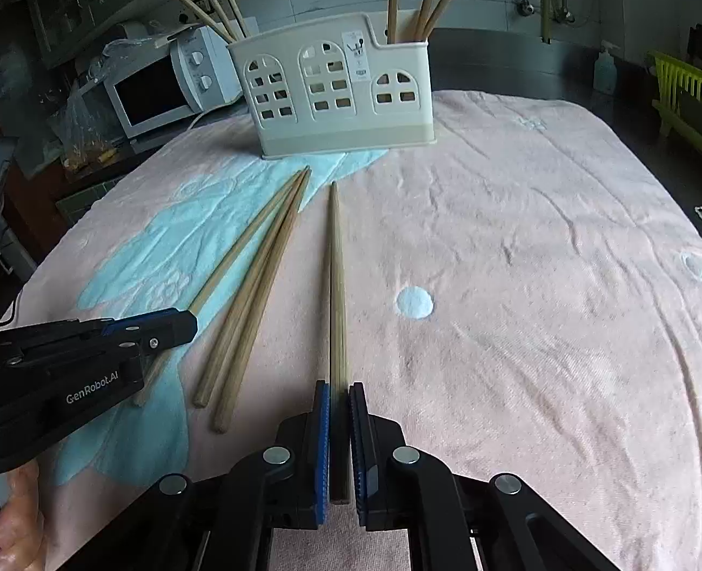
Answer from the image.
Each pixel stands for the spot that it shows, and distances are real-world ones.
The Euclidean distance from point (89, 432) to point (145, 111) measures 39.8 in.
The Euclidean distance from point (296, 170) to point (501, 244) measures 8.2 in.
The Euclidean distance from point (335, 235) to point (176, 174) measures 12.2 in.
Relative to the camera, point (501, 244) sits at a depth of 7.6 in.
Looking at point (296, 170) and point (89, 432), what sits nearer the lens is point (89, 432).
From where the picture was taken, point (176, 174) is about 15.5 in away.
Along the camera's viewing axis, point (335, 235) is 8.6 in out.
